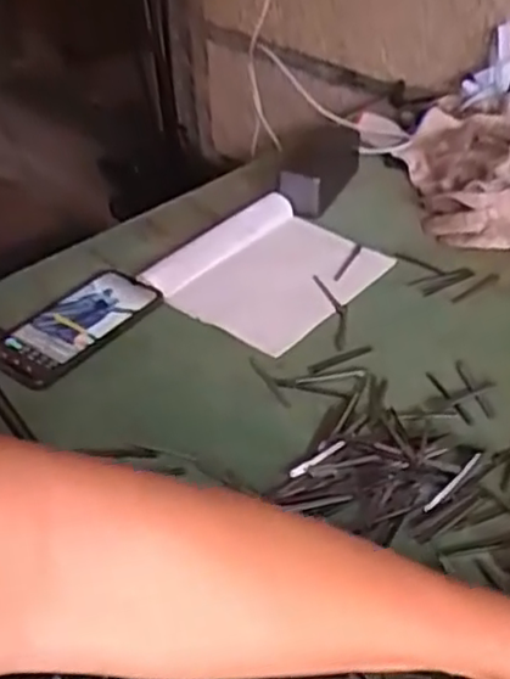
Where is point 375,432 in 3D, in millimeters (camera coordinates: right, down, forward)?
(97, 76, 608)

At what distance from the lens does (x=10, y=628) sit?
0.23 meters

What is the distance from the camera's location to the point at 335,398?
2.114ft

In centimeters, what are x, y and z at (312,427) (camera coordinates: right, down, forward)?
(4.6, 7.3, 61.2)

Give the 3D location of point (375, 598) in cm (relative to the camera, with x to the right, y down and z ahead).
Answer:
(4.6, 9.9, 28.2)

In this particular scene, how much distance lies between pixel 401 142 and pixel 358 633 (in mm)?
780

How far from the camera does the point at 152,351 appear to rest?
2.331 feet

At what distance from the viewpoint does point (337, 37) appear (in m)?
1.24

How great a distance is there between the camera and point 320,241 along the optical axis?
0.83m

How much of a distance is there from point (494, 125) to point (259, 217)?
0.960 feet

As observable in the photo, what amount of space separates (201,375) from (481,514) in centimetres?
26.6

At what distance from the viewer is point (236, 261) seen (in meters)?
0.80

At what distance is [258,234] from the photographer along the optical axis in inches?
32.94

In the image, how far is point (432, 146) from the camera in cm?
93.1

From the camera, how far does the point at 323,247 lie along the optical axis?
82.0 cm
